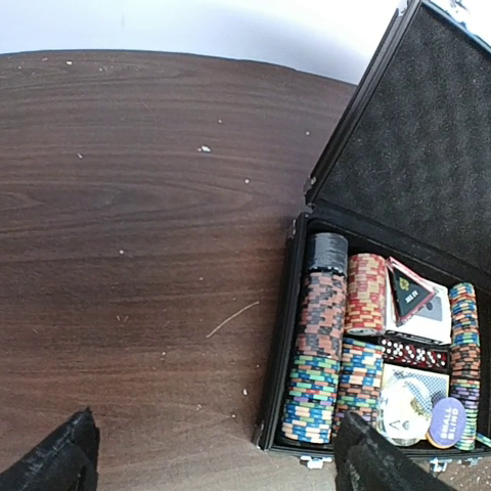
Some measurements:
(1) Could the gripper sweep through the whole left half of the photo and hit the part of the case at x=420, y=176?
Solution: No
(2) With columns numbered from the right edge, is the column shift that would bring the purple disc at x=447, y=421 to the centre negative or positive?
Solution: Positive
